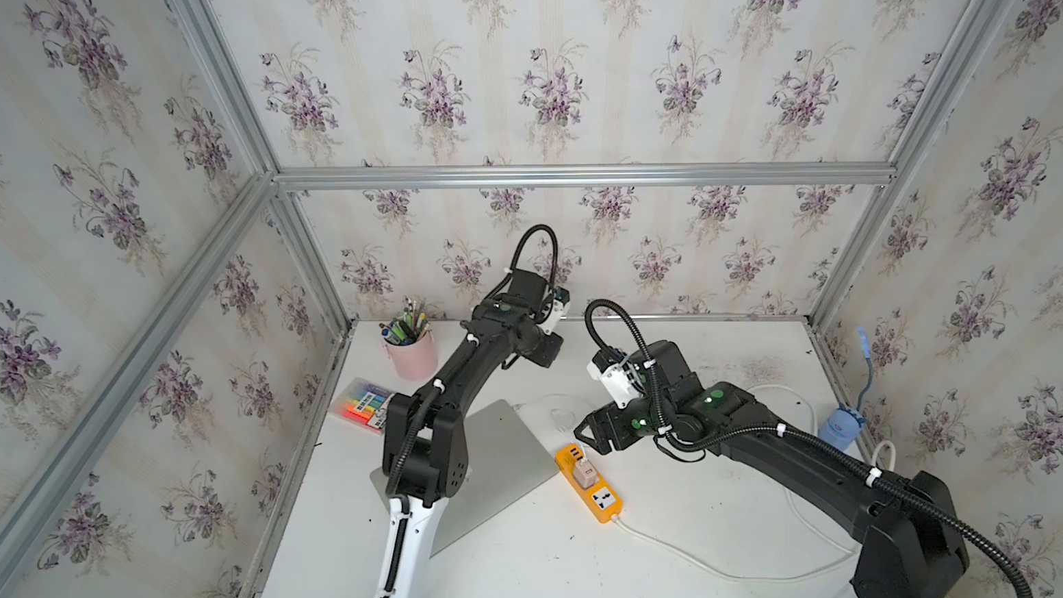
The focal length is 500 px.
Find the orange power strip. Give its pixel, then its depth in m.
(602, 501), 0.893 m
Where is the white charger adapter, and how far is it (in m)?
(586, 472), 0.876 m
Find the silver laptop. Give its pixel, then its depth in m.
(500, 441), 1.008 m
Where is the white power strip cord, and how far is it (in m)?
(632, 529), 0.888 m
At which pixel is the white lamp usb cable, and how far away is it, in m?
(756, 386), 1.097 m
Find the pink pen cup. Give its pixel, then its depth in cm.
(408, 360), 106.6 cm
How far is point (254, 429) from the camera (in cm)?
92.4
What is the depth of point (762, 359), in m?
1.15
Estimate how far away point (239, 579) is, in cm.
86.6
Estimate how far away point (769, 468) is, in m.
0.55
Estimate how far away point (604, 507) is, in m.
0.89
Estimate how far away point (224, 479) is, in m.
0.82
